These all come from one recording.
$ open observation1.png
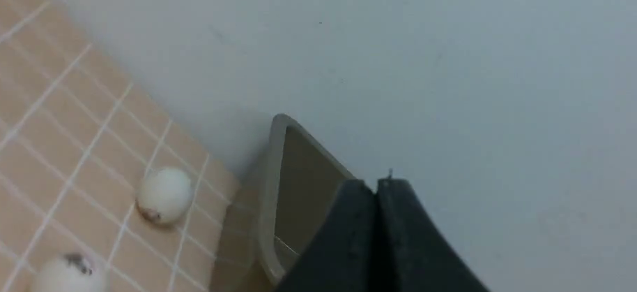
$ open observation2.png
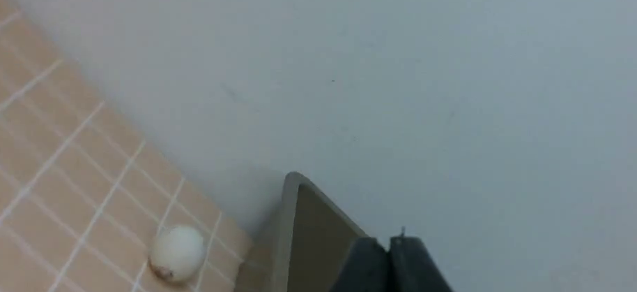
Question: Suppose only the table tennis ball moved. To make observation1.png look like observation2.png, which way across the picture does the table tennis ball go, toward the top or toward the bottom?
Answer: Toward the bottom

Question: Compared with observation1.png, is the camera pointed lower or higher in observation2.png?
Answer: Higher

